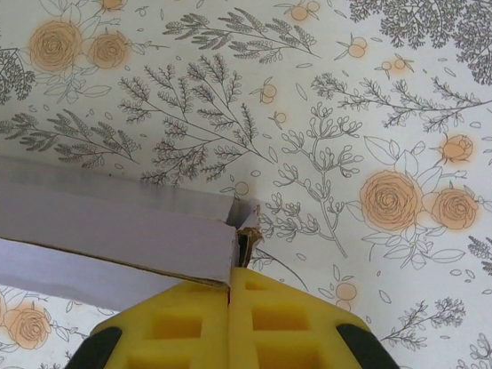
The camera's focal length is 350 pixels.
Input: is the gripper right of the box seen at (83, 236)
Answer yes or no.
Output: Yes.
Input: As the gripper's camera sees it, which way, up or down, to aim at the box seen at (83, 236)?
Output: Up.
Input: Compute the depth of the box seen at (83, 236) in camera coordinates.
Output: 0.094 m.
